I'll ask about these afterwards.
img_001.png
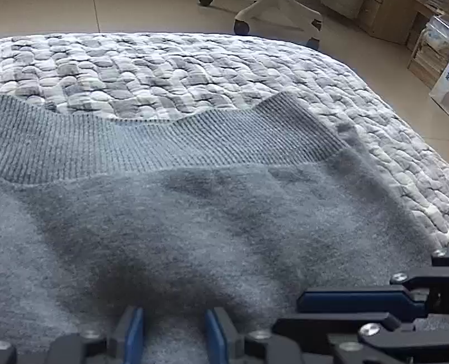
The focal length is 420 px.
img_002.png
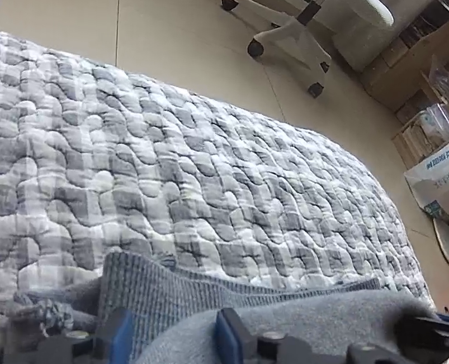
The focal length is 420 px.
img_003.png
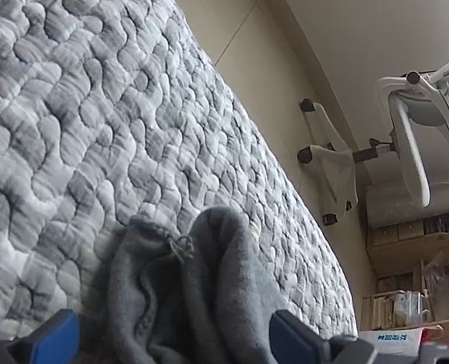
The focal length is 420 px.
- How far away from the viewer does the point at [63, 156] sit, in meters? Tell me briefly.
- Depth: 0.188 m.
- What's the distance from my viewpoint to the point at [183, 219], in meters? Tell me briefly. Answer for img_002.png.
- Its depth is about 0.256 m.
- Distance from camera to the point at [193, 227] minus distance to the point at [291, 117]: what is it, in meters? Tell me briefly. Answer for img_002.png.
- Depth difference is -1.188 m.
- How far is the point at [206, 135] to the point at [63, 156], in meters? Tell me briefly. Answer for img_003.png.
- Just about 0.141 m.
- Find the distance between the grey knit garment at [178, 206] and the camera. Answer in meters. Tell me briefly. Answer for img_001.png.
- The grey knit garment at [178, 206] sits about 0.195 m away.
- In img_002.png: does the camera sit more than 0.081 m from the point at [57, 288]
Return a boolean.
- True
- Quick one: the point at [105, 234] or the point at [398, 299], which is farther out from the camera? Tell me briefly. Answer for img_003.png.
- I think the point at [398, 299].
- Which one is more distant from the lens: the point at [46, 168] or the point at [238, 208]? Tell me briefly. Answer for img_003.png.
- I think the point at [238, 208].
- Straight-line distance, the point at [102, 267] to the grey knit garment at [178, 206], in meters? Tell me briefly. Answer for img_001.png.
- Looks like 0.049 m.
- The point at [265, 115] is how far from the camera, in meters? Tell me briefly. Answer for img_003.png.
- I'd estimate 1.541 m.
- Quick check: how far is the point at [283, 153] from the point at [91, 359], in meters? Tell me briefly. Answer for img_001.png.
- Best guess: 0.187 m.
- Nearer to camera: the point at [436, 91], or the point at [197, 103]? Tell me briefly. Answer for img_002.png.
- That's the point at [197, 103].
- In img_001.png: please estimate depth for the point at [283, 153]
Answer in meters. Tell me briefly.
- 0.256 m from the camera.
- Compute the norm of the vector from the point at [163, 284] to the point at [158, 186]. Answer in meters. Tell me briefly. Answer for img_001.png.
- 0.053 m or so.
